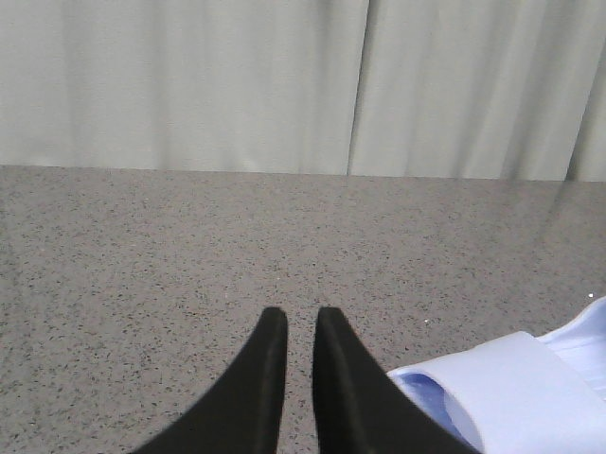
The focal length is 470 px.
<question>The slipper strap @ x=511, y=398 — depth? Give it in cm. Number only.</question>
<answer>20.7</answer>
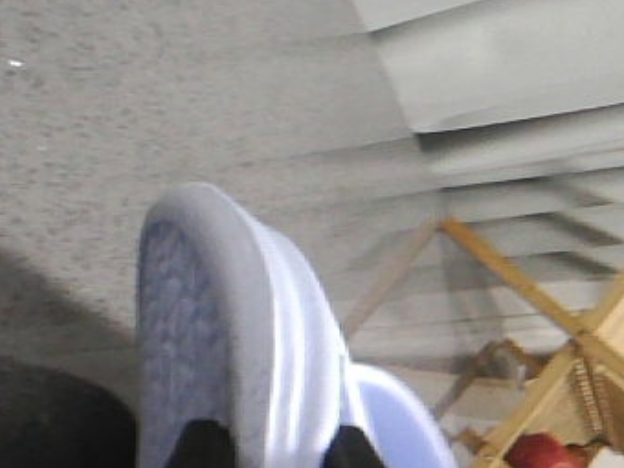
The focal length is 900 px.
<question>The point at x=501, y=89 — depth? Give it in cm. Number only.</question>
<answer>89.9</answer>
